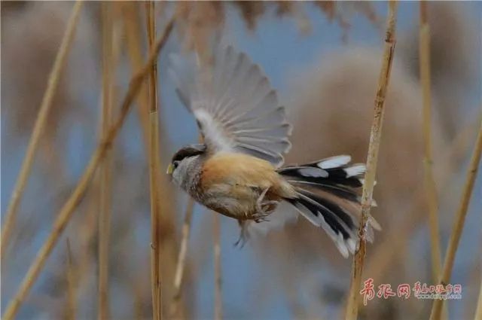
Could you estimate how far the point at [330, 219] is from the camera? Answer: Approximately 21.6 inches.
How far is it from the point at [315, 236] over to the bird @ [257, 153]? Answer: It's about 2.7 inches.
What's the depth of the bird @ [257, 153] in this frame? Answer: Around 21.7 inches.
Camera-to-point at [355, 97] range? Answer: It's roughly 23.2 inches from the lens.
Please compute the straight-line distance between the point at [355, 97] and the point at [311, 39]. Answer: My estimate is 2.0 inches.
Does the gap between the lens and the point at [311, 39] exceed 50 inches? True or false? Answer: false
